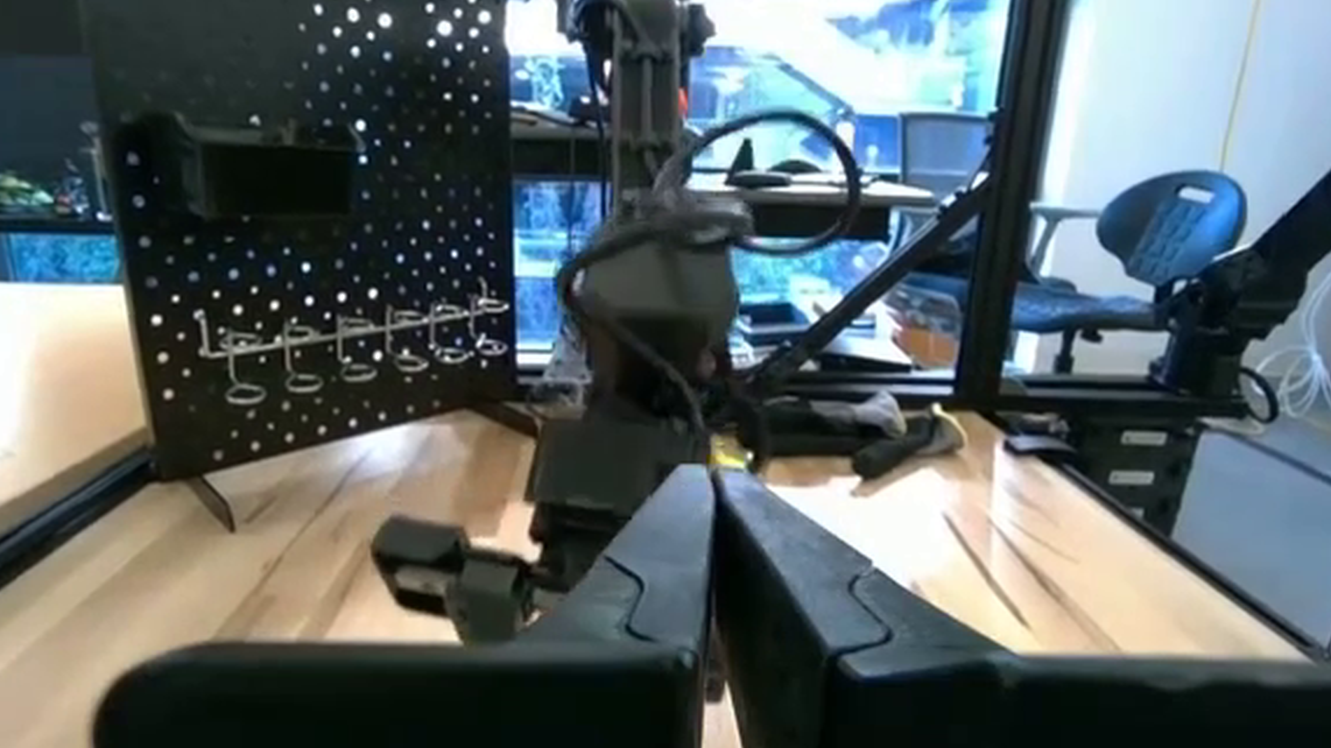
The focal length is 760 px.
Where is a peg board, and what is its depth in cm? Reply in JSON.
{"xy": [252, 36], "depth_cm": 49.0}
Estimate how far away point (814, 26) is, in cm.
316.6
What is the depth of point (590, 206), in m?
1.050
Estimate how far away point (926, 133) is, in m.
3.201
